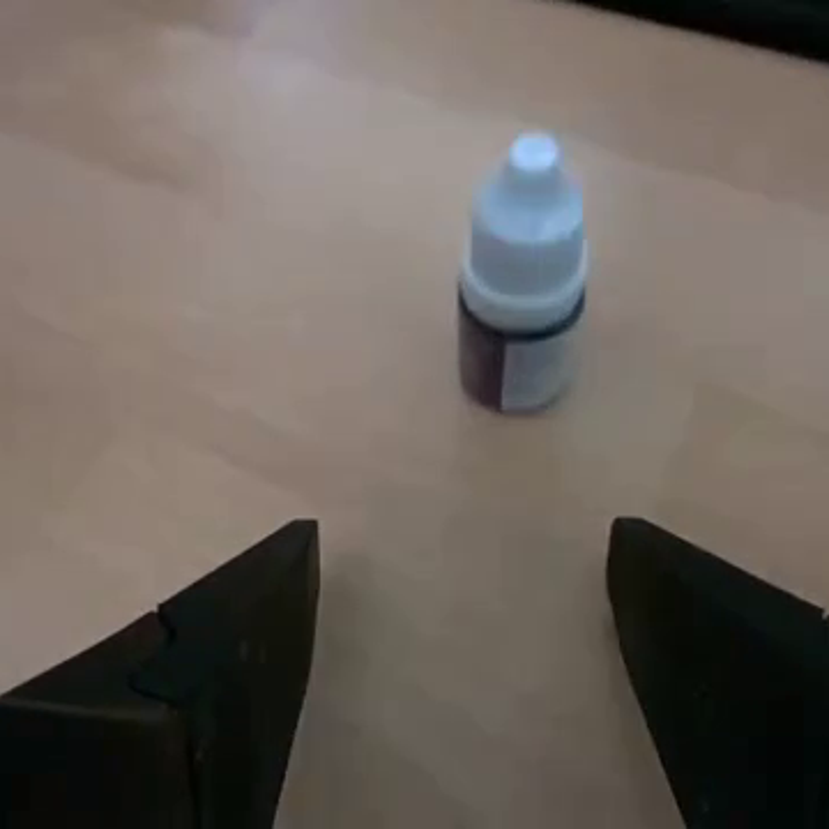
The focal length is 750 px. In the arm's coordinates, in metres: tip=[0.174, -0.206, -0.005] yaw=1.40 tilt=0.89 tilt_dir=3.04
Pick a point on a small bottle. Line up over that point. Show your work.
Small bottle: at (523, 275)
Where the gripper would land: (475, 568)
Error right in the picture ≈ 0.008 m
Error up in the picture ≈ 0.028 m
Picture right, in the arm's axes = (cos(yaw), sin(yaw)) = (cos(1.40), sin(1.40)) = (0.170, 0.985)
Picture up, in the arm's axes = (-sin(yaw), cos(yaw)) = (-0.985, 0.170)
Move = error right · picture right + error up · picture up = 0.008 · (0.170, 0.985) + 0.028 · (-0.985, 0.170) = (-0.026, 0.013) m
New position = tip + move = (0.174, -0.206) + (-0.026, 0.013) = (0.148, -0.193) m
Distance to move = √((-0.026)² + 0.013²) = 0.029 m
Lined up before the move (within 0.02 m)? 0.029 ≥ 0.02, so no
